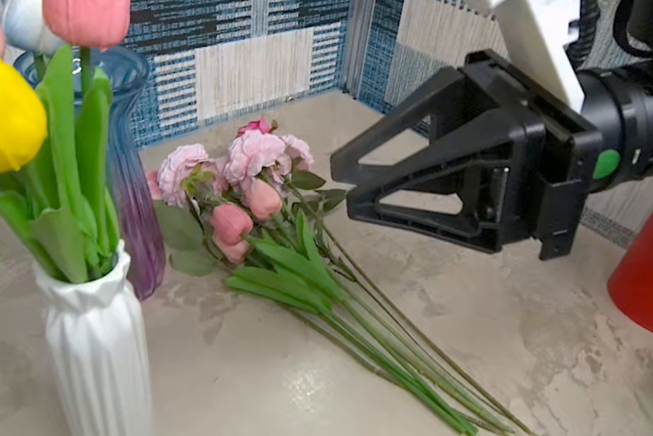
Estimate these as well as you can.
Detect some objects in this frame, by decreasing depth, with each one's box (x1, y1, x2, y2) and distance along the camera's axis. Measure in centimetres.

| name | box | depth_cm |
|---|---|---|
| pink peony flower | [224, 130, 292, 193] | 58.7 |
| pink peony flower | [155, 144, 227, 208] | 56.9 |
| pink tulip | [243, 179, 282, 221] | 56.2 |
| pink peony flower | [211, 203, 254, 264] | 54.5 |

